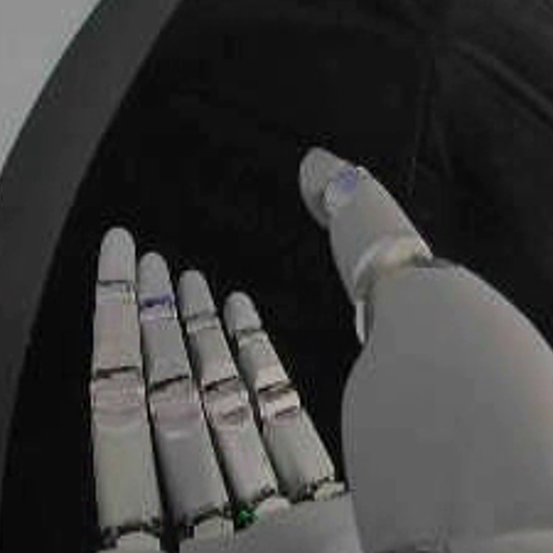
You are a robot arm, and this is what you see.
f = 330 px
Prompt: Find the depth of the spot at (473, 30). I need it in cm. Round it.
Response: 83 cm.

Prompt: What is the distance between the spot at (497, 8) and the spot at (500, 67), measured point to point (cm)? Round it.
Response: 29 cm.

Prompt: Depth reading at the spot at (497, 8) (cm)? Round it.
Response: 88 cm.

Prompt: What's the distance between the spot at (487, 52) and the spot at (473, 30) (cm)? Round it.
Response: 8 cm.

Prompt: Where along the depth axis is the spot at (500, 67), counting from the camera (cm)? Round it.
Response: 80 cm.

